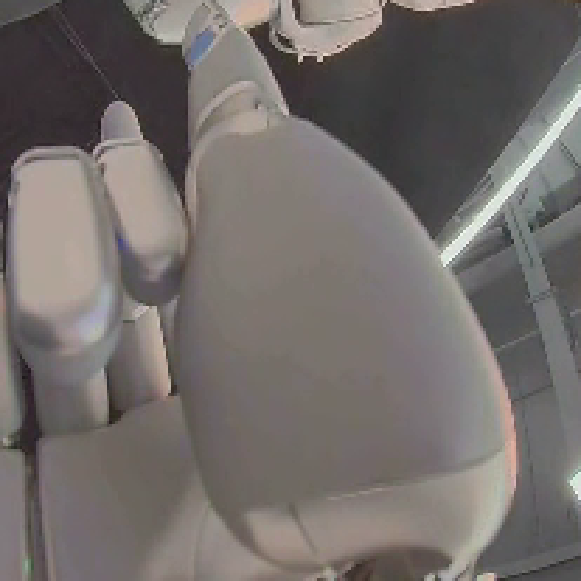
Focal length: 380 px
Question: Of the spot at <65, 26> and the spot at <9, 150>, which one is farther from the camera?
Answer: The spot at <65, 26>.

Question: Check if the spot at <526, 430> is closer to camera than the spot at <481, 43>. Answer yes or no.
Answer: No.

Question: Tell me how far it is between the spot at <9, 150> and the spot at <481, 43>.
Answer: 137.3cm.

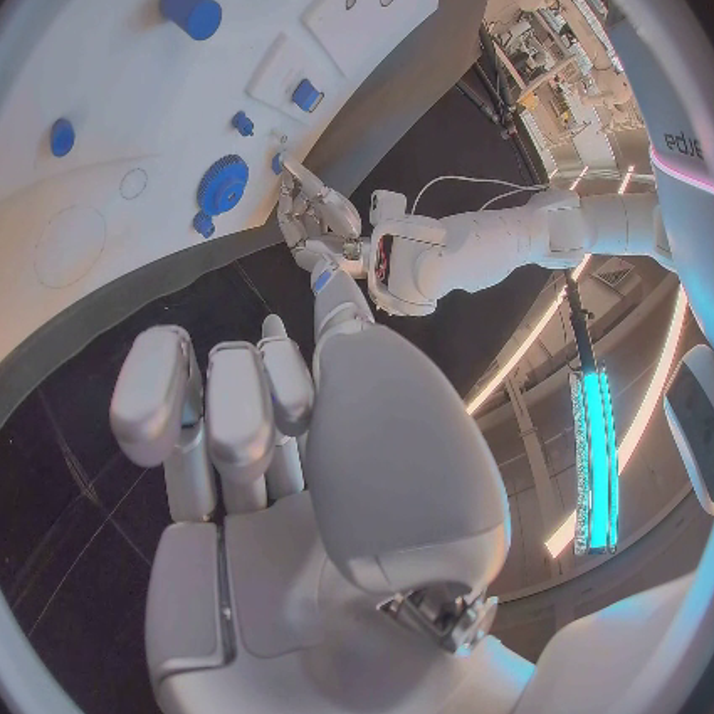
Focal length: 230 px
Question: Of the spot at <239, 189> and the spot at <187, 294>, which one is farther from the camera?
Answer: The spot at <187, 294>.

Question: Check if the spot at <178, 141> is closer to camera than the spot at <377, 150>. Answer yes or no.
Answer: Yes.

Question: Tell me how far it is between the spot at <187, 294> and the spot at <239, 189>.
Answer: 70.5cm.

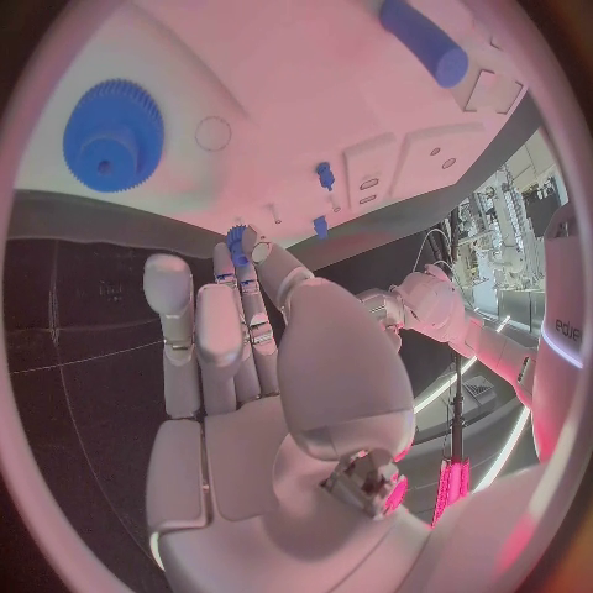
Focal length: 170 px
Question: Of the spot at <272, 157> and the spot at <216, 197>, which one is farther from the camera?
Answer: The spot at <216, 197>.

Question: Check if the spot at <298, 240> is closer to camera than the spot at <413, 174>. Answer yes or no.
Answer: No.

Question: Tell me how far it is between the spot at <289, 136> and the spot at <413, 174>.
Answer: 17.2cm.

